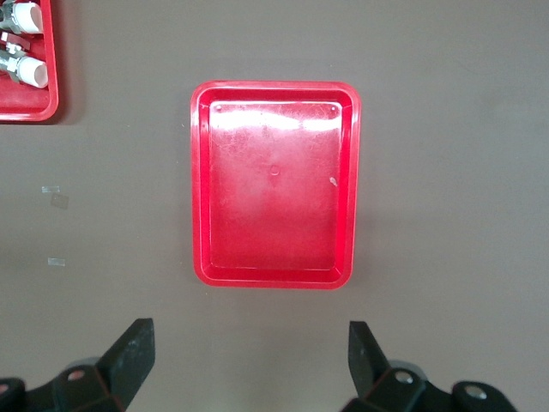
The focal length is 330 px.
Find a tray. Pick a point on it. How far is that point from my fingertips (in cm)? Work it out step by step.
Where the fingertips would meet: at (254, 328), depth ≈ 16.4 cm
Tray: at (272, 184), depth ≈ 56.3 cm
Ahead = object depth - fingertip depth = 56.3 - 16.4 = 39.9 cm
Right of the fingertips ≈ 0.3 cm
Down from the fingertips ≈ -9.8 cm
Total distance = √(ahead² + right² + down²) = √(39.9² + 0.3² + (-9.8)²) = 41.1 cm
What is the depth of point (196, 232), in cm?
54.7
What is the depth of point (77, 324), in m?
0.615
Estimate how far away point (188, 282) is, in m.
0.595
